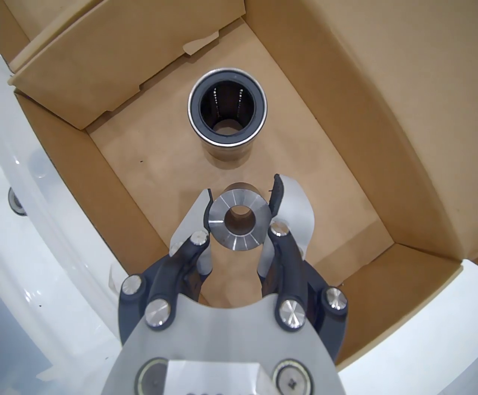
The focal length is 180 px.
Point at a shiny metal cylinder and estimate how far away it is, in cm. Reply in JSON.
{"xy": [219, 103], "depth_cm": 13.5}
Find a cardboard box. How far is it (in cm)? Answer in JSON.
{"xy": [359, 123], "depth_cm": 12.9}
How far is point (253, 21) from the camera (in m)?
0.16
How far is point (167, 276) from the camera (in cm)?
7.0
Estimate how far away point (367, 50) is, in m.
0.10
